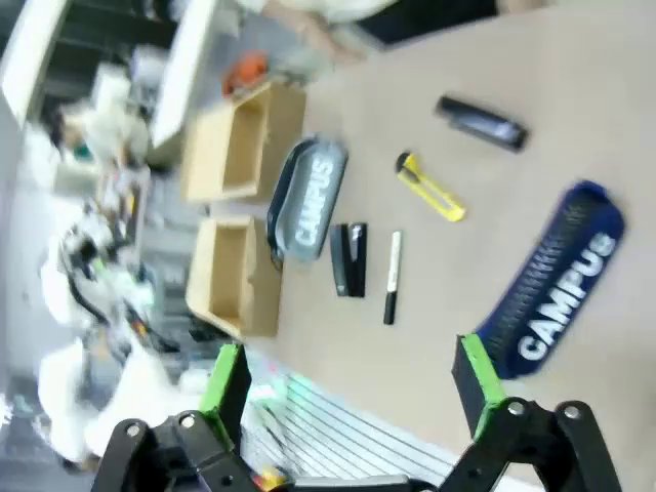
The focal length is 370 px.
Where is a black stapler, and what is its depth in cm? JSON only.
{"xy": [346, 238], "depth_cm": 56.5}
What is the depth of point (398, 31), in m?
0.604
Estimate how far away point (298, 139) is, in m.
0.760
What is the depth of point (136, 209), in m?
2.220
